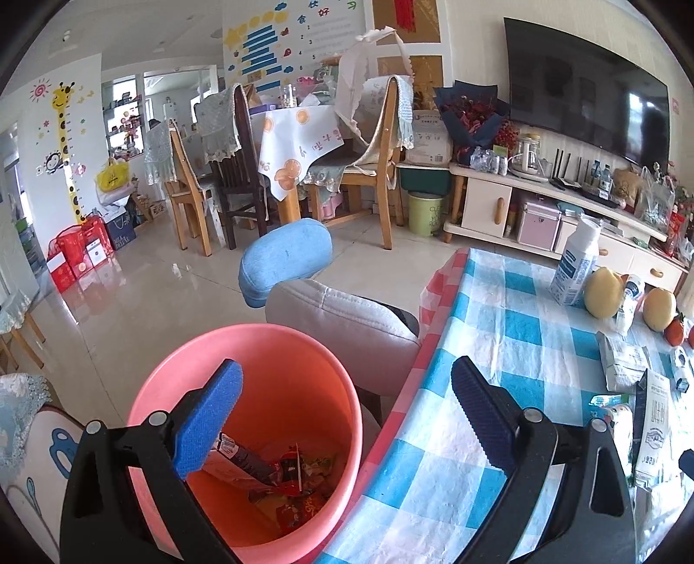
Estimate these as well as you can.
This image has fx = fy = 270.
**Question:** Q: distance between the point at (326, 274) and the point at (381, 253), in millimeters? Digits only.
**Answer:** 326

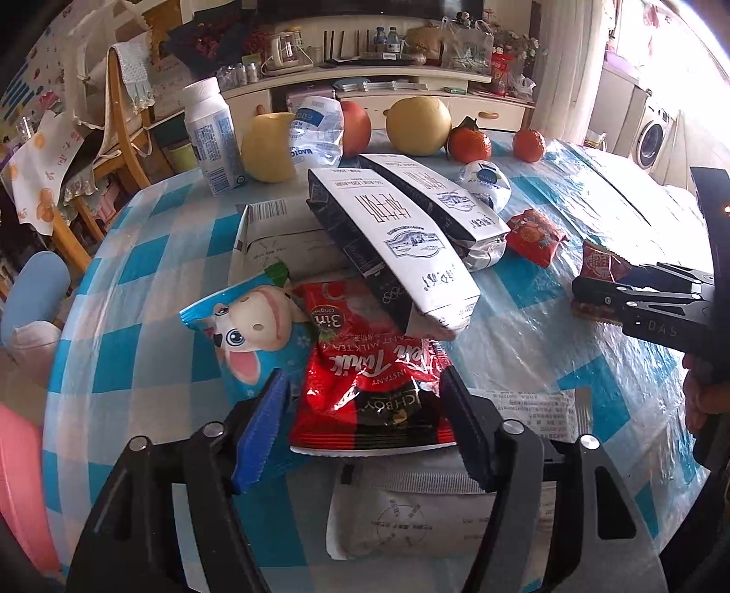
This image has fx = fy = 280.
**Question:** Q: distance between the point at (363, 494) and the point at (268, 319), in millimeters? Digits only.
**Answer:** 97

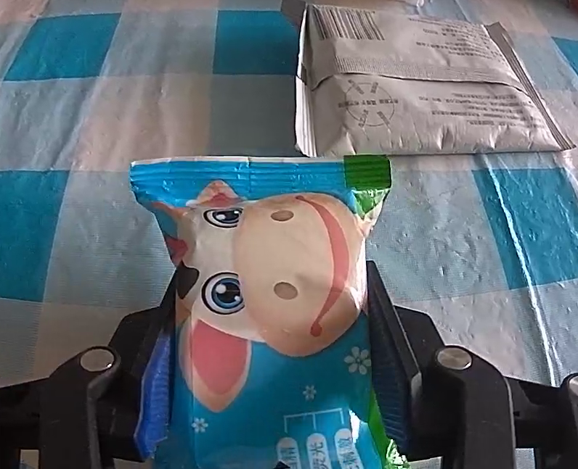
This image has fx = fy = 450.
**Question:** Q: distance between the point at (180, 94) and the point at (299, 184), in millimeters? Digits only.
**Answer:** 95

